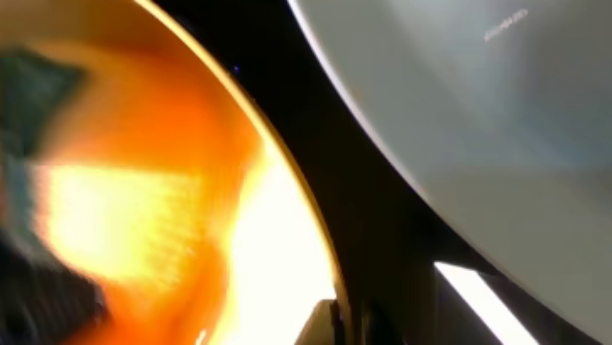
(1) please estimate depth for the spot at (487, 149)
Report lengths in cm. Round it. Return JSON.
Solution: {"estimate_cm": 9}
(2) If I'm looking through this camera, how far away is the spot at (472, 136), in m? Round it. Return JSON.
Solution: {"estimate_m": 0.09}
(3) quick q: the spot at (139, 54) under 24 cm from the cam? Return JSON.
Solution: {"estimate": true}
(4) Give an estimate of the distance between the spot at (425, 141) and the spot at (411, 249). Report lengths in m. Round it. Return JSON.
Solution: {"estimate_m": 0.03}
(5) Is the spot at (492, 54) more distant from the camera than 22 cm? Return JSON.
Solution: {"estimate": false}
